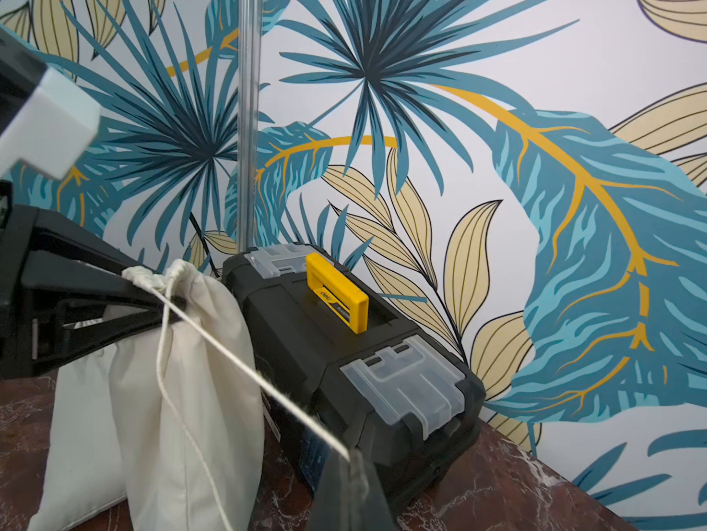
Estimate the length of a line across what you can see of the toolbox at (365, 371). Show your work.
True size ≈ 40.5 cm
Edge pixels: (251, 250), (451, 463)
Apparent size = √((451 - 251)² + (463 - 250)²) = 292 px
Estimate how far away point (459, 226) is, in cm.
53.4
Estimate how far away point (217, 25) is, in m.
0.639
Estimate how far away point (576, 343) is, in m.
0.472
